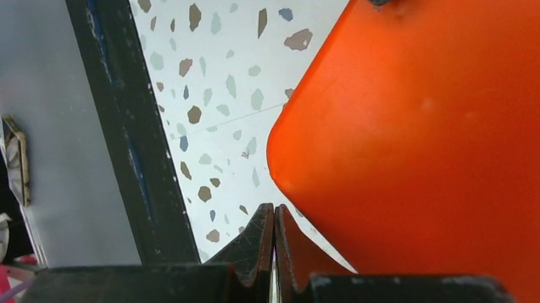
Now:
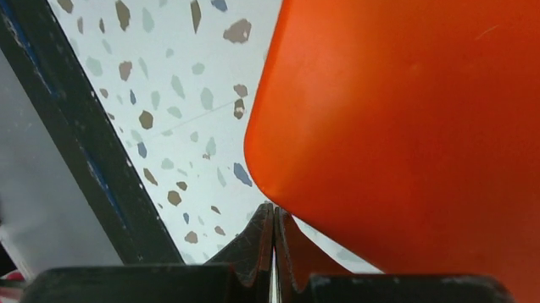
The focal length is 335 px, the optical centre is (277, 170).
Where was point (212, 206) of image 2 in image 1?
[240, 206]
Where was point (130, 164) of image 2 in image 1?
[168, 156]
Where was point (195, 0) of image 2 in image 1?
[264, 9]
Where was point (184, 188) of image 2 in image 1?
[216, 184]
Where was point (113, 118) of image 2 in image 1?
[163, 110]
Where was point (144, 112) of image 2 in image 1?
[194, 107]
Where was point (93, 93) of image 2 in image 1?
[150, 86]
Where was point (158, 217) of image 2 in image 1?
[185, 212]
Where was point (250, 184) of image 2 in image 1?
hidden
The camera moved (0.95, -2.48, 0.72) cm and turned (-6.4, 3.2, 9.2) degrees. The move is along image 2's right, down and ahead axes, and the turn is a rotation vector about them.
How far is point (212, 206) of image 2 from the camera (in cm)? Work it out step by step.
In image 1: (240, 206)
Lens distortion: small
Corrected for the turn = (240, 206) rotated by (6.4, -3.2, -9.2) degrees = (225, 176)
Parallax in y = 176 - 206 = -30 px
Pixels from centre = 176 - 170 = 6 px
Depth = (focal length * move down - pixels from centre * move ahead) / parallax = (335 * (-2.48) - 6 * 0.72) / (-30) = (-830.8 - 4.32) / (-30) = -835.12 / (-30) = 27.8 cm
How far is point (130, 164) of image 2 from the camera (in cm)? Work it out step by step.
In image 1: (168, 156)
Lens distortion: small
Corrected for the turn = (168, 156) rotated by (6.4, -3.2, -9.2) degrees = (142, 137)
Parallax in y = 137 - 164 = -27 px
Pixels from centre = 137 - 170 = -33 px
Depth = (focal length * move down - pixels from centre * move ahead) / parallax = (335 * (-2.48) - (-33) * 0.72) / (-27) = (-830.8 - (-23.76)) / (-27) = -807.04 / (-27) = 29.9 cm
